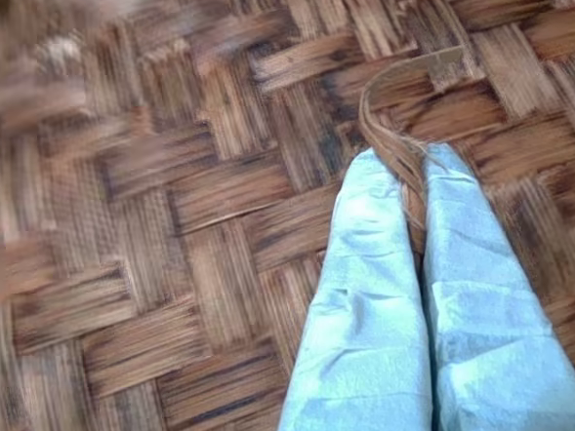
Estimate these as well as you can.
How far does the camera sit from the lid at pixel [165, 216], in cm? Looks like 16.3 cm.
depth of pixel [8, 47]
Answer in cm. Roughly 18.8 cm.
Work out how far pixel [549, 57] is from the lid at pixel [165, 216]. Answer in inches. Approximately 4.4 in.
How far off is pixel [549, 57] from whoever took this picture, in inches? It's 6.5 in away.
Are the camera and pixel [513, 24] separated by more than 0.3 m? no
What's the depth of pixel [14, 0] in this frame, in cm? Roughly 19.5 cm.
